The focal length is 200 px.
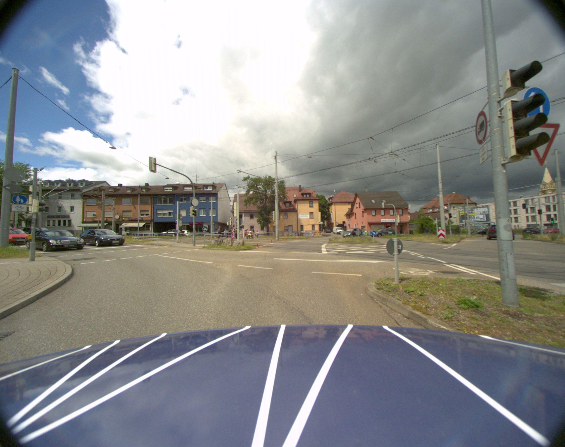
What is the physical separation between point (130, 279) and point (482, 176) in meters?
9.61

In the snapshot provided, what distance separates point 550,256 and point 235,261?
639 inches

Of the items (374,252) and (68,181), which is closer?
(374,252)

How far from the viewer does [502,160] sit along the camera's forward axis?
298 centimetres

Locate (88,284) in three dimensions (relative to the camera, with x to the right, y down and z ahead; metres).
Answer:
(-5.90, 1.79, 6.01)

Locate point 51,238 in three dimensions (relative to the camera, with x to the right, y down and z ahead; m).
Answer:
(-15.57, 0.88, 13.29)

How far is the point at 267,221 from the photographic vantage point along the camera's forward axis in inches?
1621

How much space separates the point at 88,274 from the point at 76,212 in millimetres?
53594

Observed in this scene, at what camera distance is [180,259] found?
10.7 meters

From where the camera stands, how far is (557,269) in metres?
7.29

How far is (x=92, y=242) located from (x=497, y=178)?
78.0 feet

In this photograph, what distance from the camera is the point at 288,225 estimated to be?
46070 mm

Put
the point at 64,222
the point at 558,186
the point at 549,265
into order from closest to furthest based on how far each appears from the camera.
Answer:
the point at 549,265 < the point at 558,186 < the point at 64,222

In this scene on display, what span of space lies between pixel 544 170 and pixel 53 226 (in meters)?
68.4

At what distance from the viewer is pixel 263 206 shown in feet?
131

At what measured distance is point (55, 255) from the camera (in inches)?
479

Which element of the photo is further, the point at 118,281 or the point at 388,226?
the point at 388,226

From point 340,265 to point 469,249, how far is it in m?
11.2

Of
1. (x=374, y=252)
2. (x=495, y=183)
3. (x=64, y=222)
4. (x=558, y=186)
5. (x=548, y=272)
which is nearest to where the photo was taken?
(x=495, y=183)

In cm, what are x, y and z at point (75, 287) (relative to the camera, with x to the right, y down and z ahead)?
(-603, 180, 576)

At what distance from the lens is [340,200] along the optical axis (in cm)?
7161

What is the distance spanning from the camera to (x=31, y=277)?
631 centimetres

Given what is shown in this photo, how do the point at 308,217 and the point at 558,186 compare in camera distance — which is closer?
the point at 558,186
